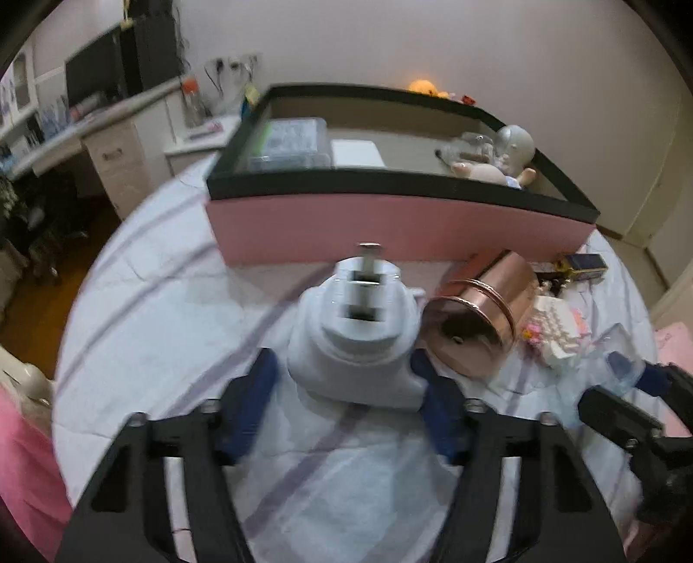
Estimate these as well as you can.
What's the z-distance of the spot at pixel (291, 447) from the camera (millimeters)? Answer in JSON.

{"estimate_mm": 92}

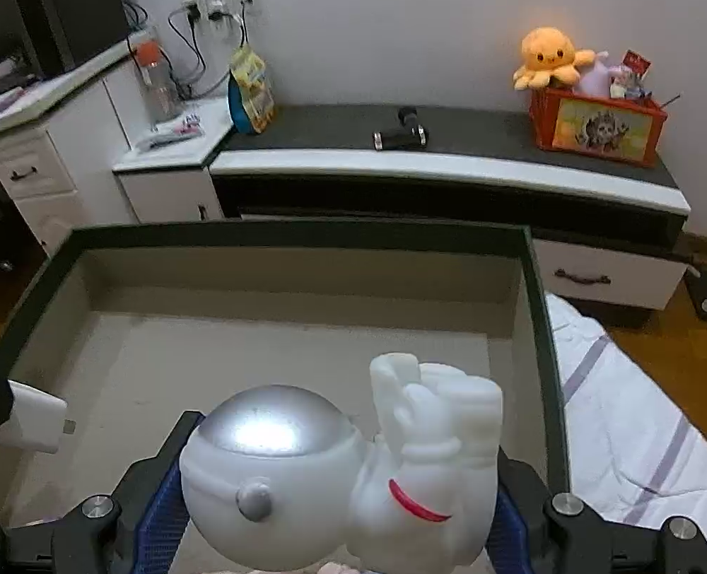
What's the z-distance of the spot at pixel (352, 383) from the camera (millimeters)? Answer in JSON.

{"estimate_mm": 218}

